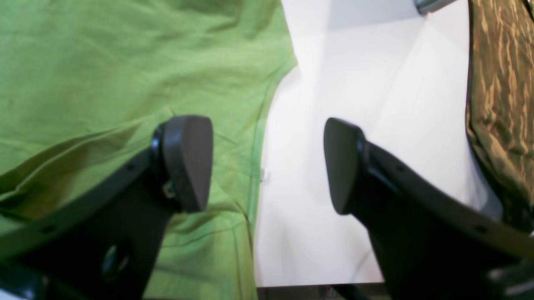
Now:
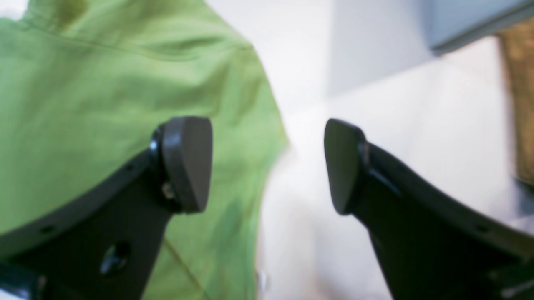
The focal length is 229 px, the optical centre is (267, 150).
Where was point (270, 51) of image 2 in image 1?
out of view
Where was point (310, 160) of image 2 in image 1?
[311, 81]
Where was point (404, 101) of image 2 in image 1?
[391, 47]
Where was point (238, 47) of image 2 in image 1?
out of view
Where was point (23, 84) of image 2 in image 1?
out of view
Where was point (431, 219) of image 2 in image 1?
on the gripper
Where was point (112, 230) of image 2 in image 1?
on the gripper
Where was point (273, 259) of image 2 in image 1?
[275, 159]
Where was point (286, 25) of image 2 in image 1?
out of view
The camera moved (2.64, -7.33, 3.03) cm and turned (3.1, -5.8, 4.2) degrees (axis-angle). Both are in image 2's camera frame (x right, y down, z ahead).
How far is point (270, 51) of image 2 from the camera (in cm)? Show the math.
Match in image 1: out of view, so can't triangulate
Estimated depth ≈ 21.0 cm
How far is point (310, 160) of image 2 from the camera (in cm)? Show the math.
Match in image 1: (311, 81)
Lens distortion: small
Without the rotation = (311, 81) rotated by (-3.1, 5.8, -4.2) degrees = (330, 89)
Shift in y = 89 − 160 = -71 px
Pixels from centre = 89 − 150 = -61 px
Depth = (focal length × move down − pixels from centre × move ahead) / shift = (229 × (-7.33) − (-61) × 3.03) / (-71) = (-1678.57 − (-184.83)) / (-71) = -1493.74 / (-71) = 21.0 cm
